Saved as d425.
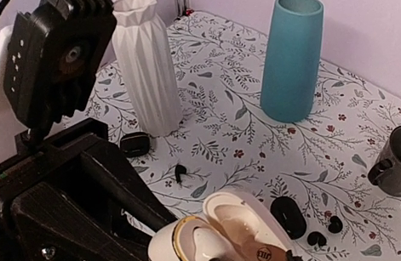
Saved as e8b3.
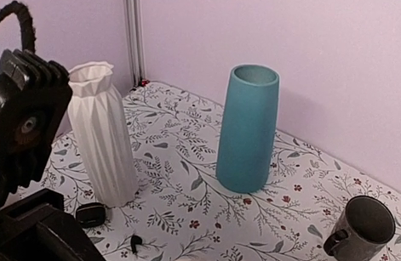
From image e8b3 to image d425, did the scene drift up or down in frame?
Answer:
Up.
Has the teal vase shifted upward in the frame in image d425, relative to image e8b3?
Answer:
Yes.
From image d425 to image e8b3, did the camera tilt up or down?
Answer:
Up.
